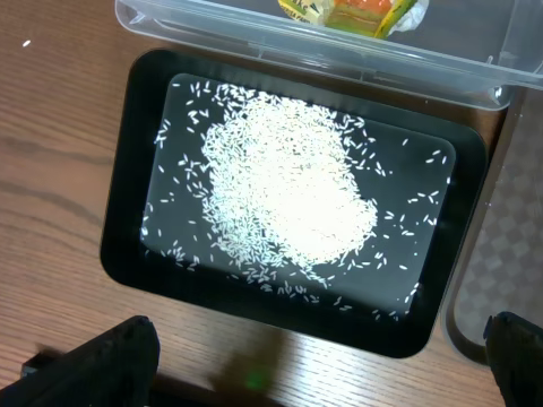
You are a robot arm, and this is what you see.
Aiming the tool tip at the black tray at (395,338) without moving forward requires 66 mm to the right and 167 mm down.
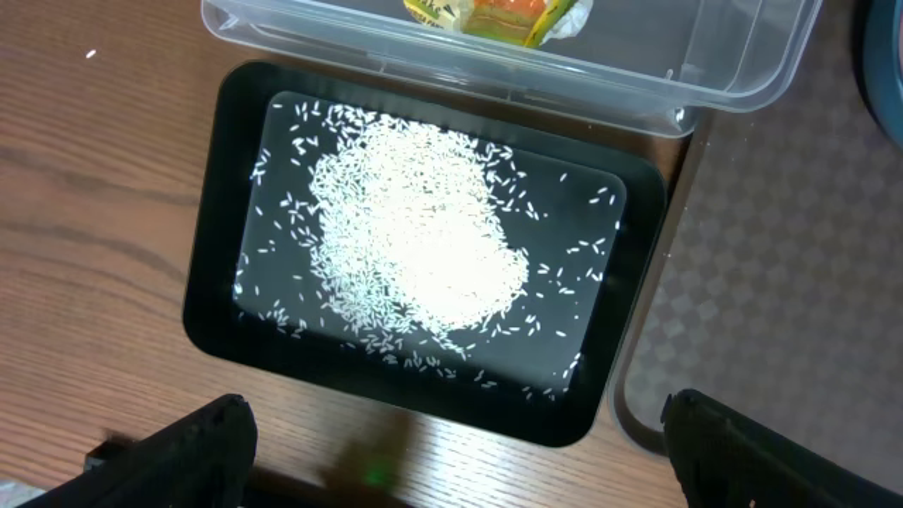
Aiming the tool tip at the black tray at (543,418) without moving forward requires 62 mm to the right and 168 mm down.
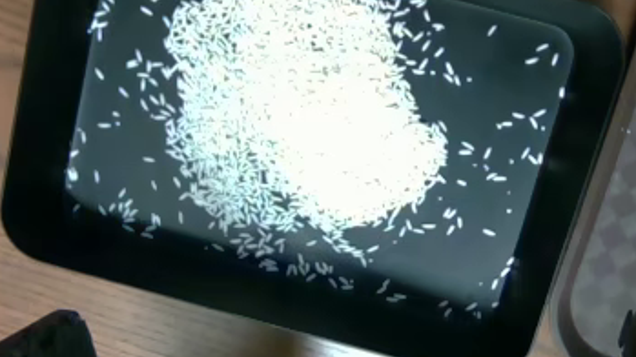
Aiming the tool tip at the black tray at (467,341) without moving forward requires 62 mm to the right and 170 mm down.
